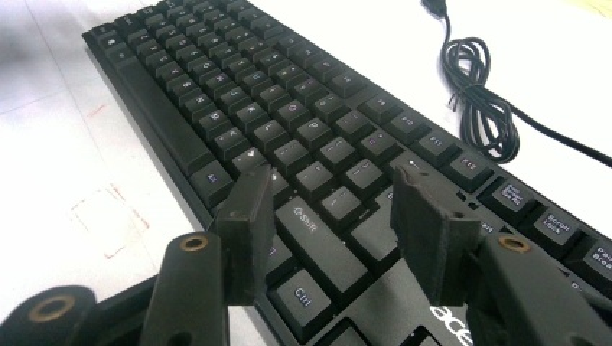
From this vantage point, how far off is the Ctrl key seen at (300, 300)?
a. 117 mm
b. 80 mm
a
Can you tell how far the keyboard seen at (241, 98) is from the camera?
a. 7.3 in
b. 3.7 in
a
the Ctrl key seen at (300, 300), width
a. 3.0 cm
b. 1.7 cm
b
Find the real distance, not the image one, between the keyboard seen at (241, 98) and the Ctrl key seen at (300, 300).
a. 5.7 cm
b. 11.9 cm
b
